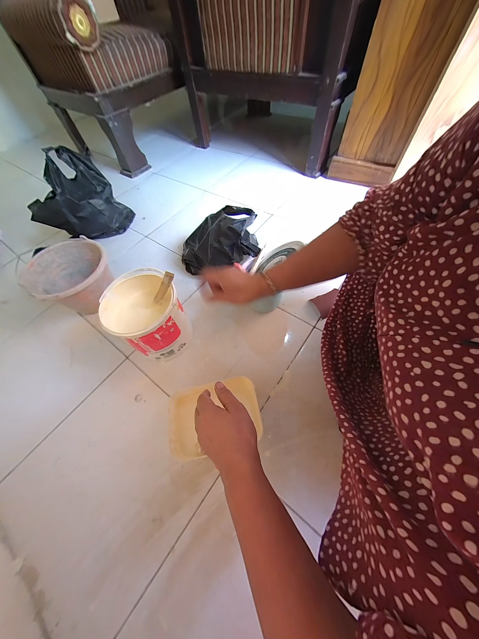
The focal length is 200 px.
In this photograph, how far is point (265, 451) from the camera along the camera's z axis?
460mm

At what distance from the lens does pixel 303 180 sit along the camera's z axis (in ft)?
3.20

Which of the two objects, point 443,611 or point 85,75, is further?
point 85,75

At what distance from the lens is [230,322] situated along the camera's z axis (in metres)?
0.63

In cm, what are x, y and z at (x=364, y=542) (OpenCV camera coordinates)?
(12.3, 21.9, 20.1)

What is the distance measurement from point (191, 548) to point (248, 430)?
13.41 inches

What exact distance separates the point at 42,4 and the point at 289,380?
1.46 m

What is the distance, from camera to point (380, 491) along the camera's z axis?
19.0 cm

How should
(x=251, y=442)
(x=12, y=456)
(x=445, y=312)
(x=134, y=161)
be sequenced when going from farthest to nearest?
1. (x=134, y=161)
2. (x=12, y=456)
3. (x=251, y=442)
4. (x=445, y=312)

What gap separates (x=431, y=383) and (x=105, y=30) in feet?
4.94

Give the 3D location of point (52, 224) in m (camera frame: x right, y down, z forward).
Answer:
(-0.664, -0.339, 0.727)

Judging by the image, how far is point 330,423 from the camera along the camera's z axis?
18.33 inches

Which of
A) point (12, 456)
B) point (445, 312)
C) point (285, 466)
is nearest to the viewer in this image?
point (445, 312)

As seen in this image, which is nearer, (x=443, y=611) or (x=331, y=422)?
(x=443, y=611)

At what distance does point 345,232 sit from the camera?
0.32 meters

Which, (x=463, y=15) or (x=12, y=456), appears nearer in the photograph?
(x=12, y=456)

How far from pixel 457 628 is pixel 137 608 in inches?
19.75

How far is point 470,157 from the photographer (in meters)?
0.16

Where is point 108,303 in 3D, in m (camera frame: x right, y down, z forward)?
(-0.320, -0.040, 0.498)

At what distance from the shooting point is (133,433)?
509mm

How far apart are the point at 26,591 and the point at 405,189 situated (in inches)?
34.97

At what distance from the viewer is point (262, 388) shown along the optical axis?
1.744ft

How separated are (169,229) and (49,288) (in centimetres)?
49.0
